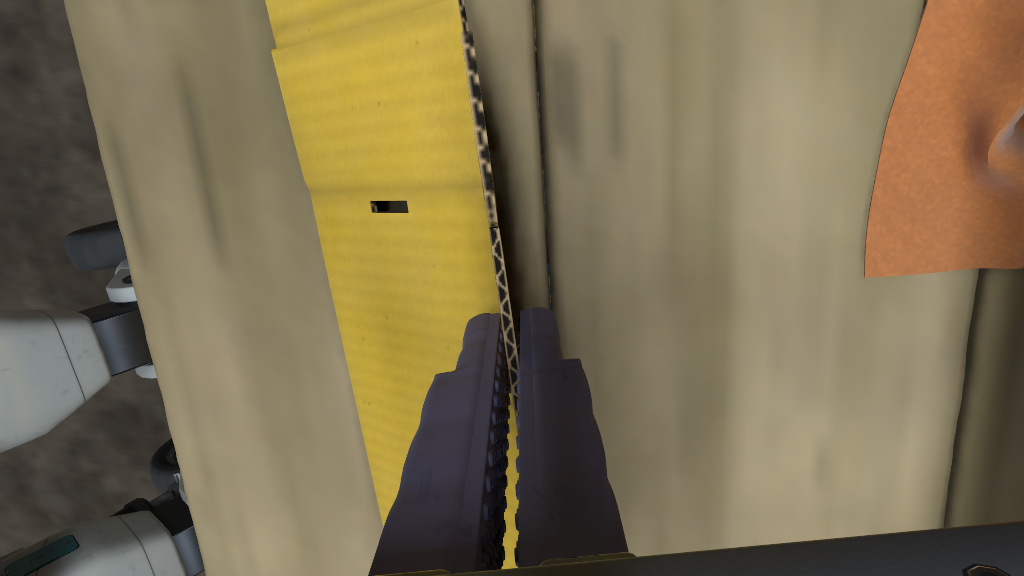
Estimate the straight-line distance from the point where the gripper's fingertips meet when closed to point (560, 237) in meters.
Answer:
0.087

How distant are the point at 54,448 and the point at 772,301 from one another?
1.427m

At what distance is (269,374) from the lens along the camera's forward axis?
303 mm

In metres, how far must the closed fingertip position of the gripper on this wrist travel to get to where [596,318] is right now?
0.092

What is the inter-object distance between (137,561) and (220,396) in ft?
1.678

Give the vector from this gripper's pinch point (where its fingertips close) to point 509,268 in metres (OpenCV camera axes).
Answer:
(-0.002, -0.028, 0.078)

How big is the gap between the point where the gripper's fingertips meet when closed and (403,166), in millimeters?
79

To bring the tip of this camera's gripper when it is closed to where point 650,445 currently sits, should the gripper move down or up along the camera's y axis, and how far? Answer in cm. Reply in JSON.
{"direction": "down", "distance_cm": 5.8}

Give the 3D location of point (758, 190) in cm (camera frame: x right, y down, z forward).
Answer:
(10.6, -4.2, 27.3)

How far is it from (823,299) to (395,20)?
21.7cm

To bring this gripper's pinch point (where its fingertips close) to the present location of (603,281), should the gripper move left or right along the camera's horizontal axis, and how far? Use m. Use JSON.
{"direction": "right", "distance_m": 0.041}

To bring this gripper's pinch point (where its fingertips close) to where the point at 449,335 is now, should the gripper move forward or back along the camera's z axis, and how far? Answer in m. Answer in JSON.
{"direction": "forward", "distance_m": 0.036}

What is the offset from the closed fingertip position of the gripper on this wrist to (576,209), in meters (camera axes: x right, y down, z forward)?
(0.027, -0.053, 0.070)

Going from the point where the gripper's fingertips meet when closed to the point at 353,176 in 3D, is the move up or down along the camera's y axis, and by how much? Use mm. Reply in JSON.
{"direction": "up", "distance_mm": 63}

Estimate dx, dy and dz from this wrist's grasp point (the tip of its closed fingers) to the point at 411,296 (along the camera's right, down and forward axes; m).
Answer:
(-0.041, -0.015, 0.044)

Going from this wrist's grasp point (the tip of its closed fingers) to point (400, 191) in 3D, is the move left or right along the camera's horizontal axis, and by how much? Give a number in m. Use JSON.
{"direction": "left", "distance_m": 0.043}

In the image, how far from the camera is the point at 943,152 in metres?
0.265

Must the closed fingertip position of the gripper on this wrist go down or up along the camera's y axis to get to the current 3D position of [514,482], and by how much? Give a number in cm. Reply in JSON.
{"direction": "down", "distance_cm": 5.7}

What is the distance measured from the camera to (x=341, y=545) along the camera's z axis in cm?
33.0

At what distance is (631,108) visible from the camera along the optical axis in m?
0.264
